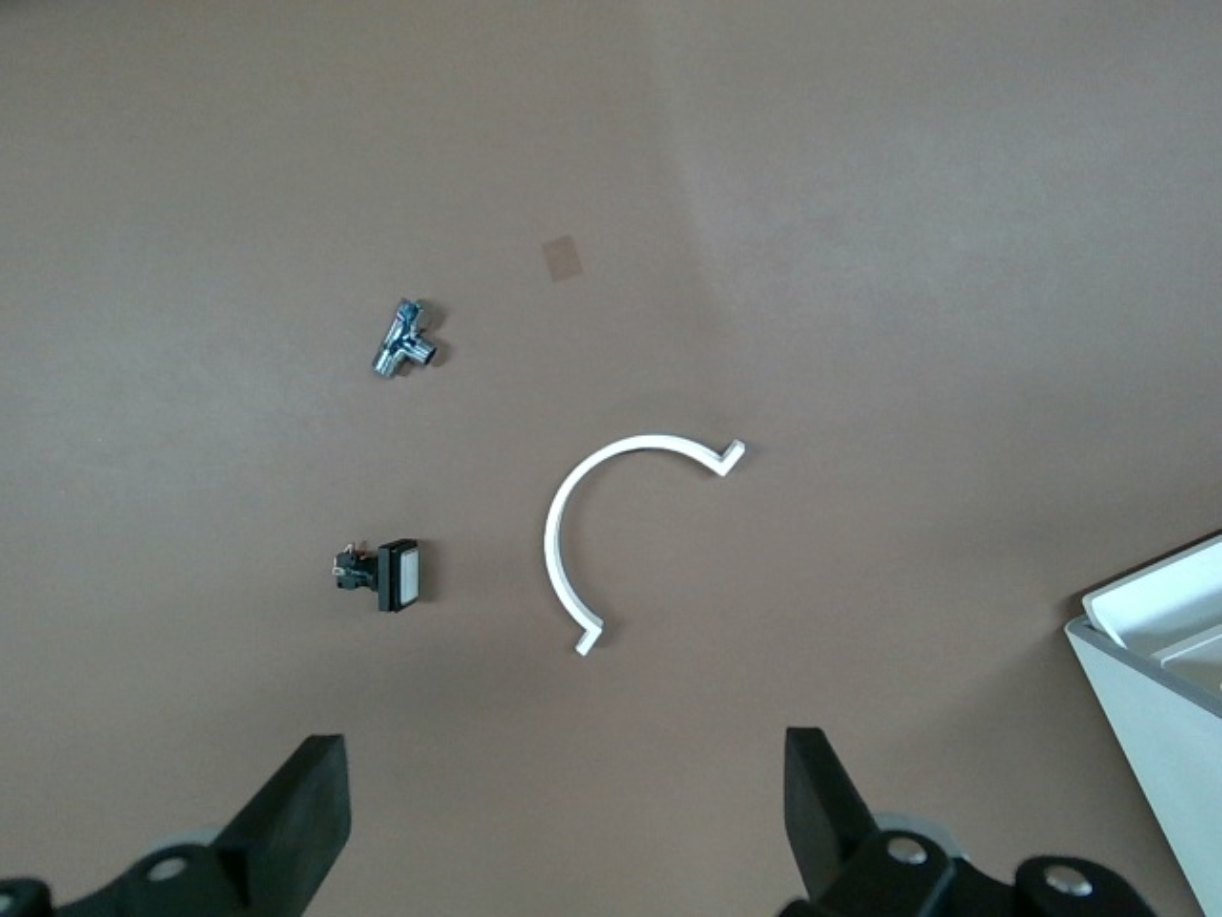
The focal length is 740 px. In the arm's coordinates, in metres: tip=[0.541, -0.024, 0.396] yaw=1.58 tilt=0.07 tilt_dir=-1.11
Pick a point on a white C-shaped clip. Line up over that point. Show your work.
White C-shaped clip: at (655, 440)
Going straight down, the gripper lands at: (636, 487)
Error right in the picture ≈ 0.015 m
Error up in the picture ≈ 0.036 m
Picture right, in the arm's axes = (cos(yaw), sin(yaw)) = (cos(1.58), sin(1.58)) = (-0.009, 1.000)
Picture up, in the arm's axes = (-sin(yaw), cos(yaw)) = (-1.000, -0.009)
Move = error right × picture right + error up × picture up = 0.015 × (-0.009, 1.000) + 0.036 × (-1.000, -0.009) = (-0.036, 0.015) m
Target = tip + move = (0.541, -0.024) + (-0.036, 0.015) = (0.505, -0.009) m
Distance to move = √((-0.036)² + 0.015²) = 0.039 m
Lined up already (within 0.02 m)? 0.039 ≥ 0.02, so no
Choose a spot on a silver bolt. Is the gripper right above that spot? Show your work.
Silver bolt: at (1062, 877)
Going straight down, the gripper lands at: (636, 487)
Error right in the picture ≈ 0.072 m
Error up in the picture ≈ 0.016 m, ignoring height (the point only appears below the landing spot because of the viewpoint)
Picture right, in the arm's axes = (cos(yaw), sin(yaw)) = (cos(1.58), sin(1.58)) = (-0.009, 1.000)
Picture up, in the arm's axes = (-sin(yaw), cos(yaw)) = (-1.000, -0.009)
Move = error right × picture right + error up × picture up = 0.072 × (-0.009, 1.000) + 0.016 × (-1.000, -0.009) = (-0.017, 0.072) m
Target = tip + move = (0.541, -0.024) + (-0.017, 0.072) = (0.524, 0.048) m
Distance to move = √((-0.017)² + 0.072²) = 0.074 m
Lined up (within 0.02 m)? 0.074 ≥ 0.02, so no
